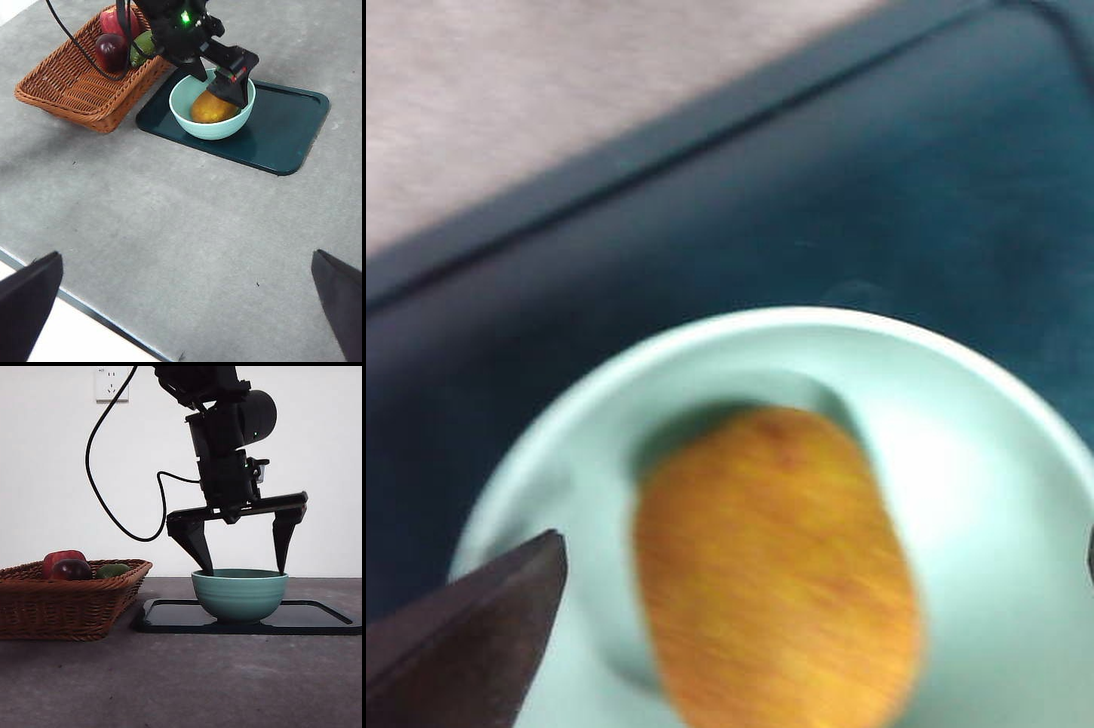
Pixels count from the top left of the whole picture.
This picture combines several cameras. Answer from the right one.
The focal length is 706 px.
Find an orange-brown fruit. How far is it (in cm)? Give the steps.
Position in the image: (773, 577)
Edges: (645, 615), (904, 553)
Apparent size = √((904 − 645)² + (615 − 553)²) = 266 px
True size ≈ 5.3 cm
Distance from the camera = focal length × true size / apparent size = 706 × 5.3 / 266 = 14.1 cm
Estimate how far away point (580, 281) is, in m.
0.177
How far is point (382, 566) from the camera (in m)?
0.172
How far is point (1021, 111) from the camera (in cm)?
18.8
